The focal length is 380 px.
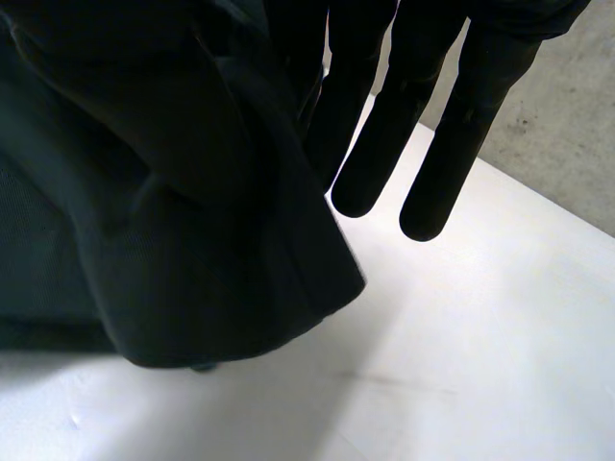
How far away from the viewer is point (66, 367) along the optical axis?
164 mm

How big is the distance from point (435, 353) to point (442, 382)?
2.0cm

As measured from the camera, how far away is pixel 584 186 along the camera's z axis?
1.783 feet

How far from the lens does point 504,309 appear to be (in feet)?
0.990

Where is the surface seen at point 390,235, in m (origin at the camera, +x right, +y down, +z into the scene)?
(0.076, 0.007, 0.332)

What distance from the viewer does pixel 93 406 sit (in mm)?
155

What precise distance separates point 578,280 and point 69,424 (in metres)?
0.447

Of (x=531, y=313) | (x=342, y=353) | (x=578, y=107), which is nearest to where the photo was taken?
(x=342, y=353)

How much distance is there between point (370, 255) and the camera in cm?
30.0

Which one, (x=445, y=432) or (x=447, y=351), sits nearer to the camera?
(x=445, y=432)

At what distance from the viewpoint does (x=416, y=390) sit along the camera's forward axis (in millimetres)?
215

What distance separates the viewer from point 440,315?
0.272 metres

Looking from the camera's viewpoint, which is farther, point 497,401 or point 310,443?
point 497,401

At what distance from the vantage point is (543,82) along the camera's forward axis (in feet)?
1.733

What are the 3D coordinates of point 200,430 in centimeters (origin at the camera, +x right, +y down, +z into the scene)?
(-4.4, 8.7, 16.1)

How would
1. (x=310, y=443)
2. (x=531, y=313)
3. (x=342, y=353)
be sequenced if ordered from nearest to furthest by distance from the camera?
(x=310, y=443) < (x=342, y=353) < (x=531, y=313)

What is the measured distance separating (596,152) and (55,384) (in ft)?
2.138

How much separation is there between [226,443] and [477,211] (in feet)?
1.225

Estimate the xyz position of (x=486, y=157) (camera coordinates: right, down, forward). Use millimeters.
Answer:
(292, -111, 603)

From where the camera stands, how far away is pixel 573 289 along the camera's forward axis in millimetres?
368

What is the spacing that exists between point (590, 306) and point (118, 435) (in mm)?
400

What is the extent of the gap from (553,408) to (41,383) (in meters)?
0.284
